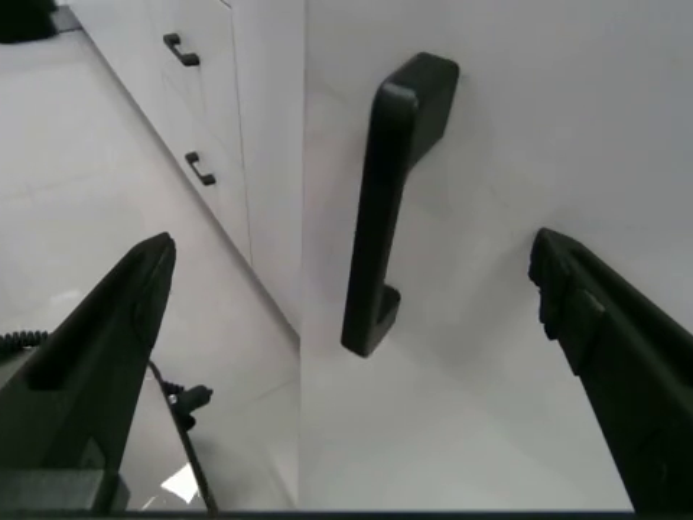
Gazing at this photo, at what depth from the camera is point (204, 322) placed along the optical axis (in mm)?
869

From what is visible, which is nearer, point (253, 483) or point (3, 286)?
point (253, 483)

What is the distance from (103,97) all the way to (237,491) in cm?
119.8

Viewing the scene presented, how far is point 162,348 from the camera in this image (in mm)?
832

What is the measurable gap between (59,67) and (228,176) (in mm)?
1125

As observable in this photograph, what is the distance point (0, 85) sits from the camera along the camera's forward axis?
4.639ft

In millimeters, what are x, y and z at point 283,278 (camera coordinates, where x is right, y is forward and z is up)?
(-98, 711, -29)

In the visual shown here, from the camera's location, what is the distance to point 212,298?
2.962 feet

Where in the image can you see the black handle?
[390,202]

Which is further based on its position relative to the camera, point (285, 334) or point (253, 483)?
point (285, 334)

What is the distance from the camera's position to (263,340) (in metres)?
0.84

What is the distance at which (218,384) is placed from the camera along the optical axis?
788 millimetres

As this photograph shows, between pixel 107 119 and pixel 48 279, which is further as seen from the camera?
pixel 107 119

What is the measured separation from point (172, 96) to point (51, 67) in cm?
91.2

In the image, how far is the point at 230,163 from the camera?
73.7 centimetres

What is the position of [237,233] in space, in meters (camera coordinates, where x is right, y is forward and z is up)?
(-0.198, 0.832, 0.046)

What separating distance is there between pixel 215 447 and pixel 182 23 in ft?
2.14

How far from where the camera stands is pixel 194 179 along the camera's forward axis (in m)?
0.96
